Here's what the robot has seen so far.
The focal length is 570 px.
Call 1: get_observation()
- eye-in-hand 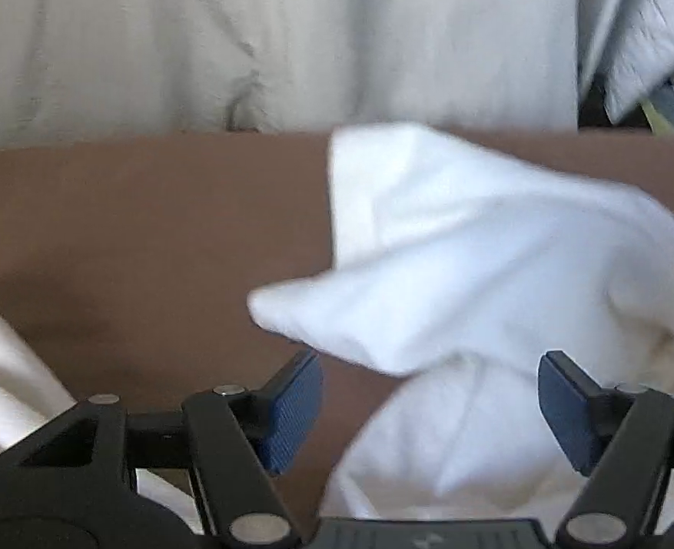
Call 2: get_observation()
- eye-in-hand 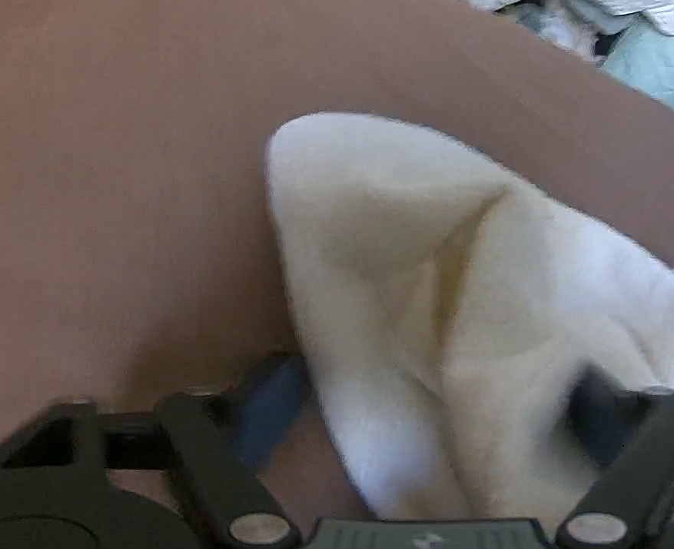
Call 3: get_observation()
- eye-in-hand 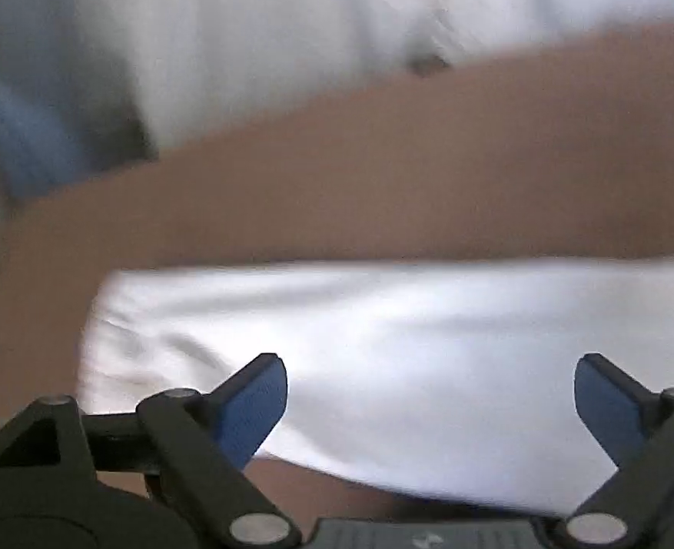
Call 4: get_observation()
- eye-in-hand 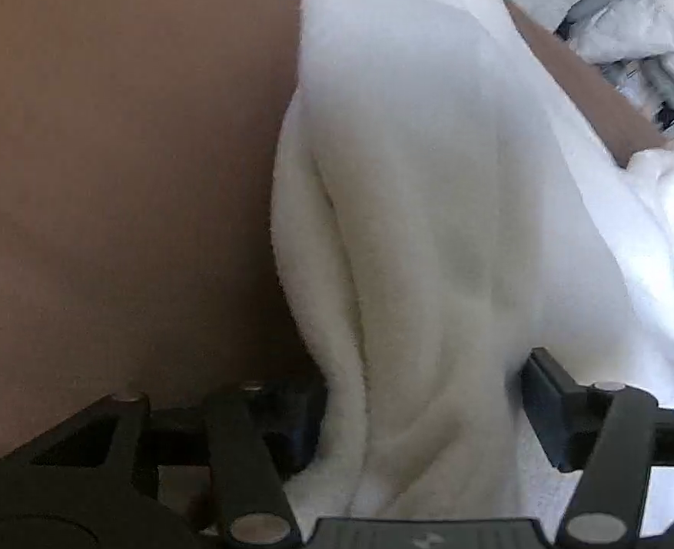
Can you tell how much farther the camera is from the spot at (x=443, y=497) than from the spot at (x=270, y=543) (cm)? 5.2
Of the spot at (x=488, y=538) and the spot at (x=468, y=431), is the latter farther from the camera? yes
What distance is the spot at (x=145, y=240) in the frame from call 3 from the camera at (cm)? 51.3
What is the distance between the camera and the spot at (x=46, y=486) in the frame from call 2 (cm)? 7.1
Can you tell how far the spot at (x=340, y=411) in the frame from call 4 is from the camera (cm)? 11.9
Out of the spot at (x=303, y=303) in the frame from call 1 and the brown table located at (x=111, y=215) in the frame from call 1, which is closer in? spot at (x=303, y=303) in the frame from call 1
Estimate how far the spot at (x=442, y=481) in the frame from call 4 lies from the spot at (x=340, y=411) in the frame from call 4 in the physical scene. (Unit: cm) 2.7
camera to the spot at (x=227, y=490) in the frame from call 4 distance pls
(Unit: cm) 7.6
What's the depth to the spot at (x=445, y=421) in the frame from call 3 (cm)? 33.6
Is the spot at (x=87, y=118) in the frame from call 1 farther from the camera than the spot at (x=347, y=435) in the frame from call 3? yes
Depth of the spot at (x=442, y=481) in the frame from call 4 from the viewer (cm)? 11.8
